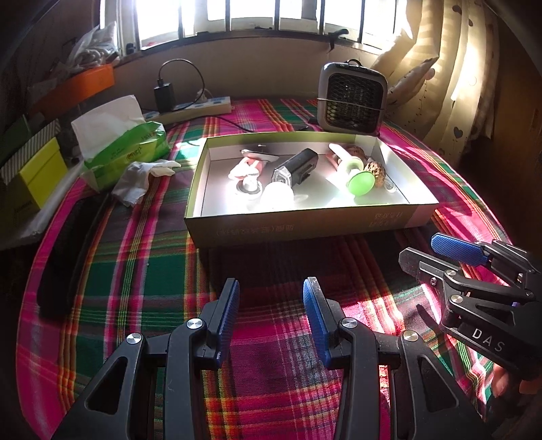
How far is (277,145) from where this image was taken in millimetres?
255

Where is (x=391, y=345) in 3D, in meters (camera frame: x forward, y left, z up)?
(0.065, -0.049, -0.046)

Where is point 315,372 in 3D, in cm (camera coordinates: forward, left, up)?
(10.9, -2.9, -9.0)

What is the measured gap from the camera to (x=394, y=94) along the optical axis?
1.368ft

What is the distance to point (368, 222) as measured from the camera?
0.557ft

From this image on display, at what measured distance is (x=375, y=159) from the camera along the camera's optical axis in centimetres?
27.0

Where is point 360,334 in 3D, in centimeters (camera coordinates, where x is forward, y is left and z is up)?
(6.9, -3.5, -4.1)

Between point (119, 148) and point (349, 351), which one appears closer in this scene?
point (349, 351)

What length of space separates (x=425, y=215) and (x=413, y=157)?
0.657ft

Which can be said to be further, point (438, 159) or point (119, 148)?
point (438, 159)

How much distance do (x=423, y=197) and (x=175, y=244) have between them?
0.261 metres

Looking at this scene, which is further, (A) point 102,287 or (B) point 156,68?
(B) point 156,68

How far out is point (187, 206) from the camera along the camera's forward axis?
0.150 m

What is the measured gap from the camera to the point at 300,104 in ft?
1.546

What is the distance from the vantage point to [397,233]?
185 millimetres

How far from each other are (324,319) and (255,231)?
0.090 meters

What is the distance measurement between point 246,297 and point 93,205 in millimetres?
245

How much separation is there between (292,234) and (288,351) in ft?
0.289

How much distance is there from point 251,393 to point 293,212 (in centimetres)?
12.6

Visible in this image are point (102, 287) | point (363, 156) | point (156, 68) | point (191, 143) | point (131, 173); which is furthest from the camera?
point (156, 68)

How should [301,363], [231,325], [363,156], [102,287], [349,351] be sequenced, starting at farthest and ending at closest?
1. [363,156]
2. [102,287]
3. [301,363]
4. [231,325]
5. [349,351]

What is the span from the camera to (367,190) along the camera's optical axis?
210mm

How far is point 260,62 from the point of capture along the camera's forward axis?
45.6cm
